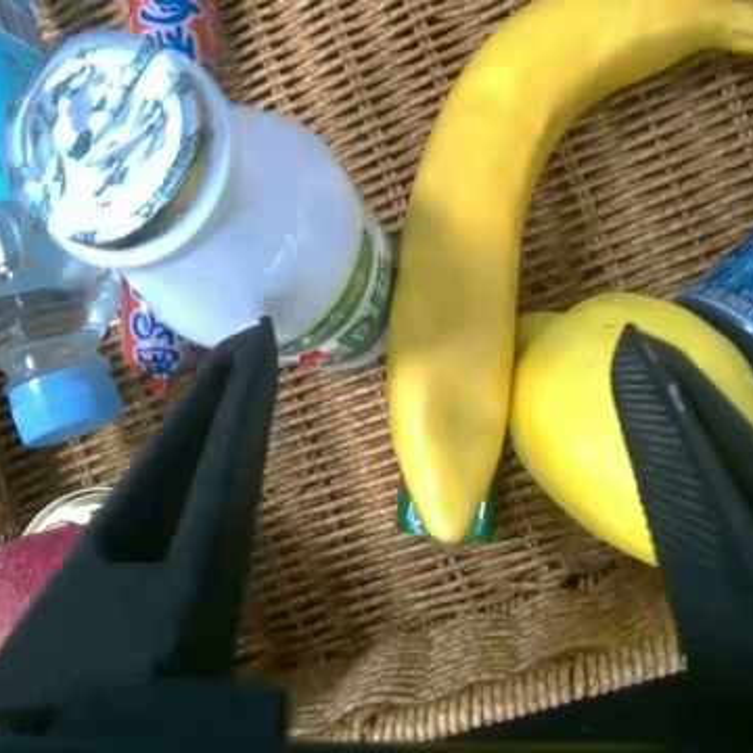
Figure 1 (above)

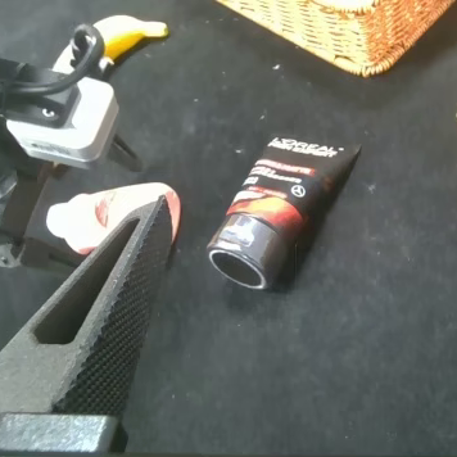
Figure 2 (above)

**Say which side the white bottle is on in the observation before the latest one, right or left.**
left

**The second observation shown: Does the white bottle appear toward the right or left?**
left

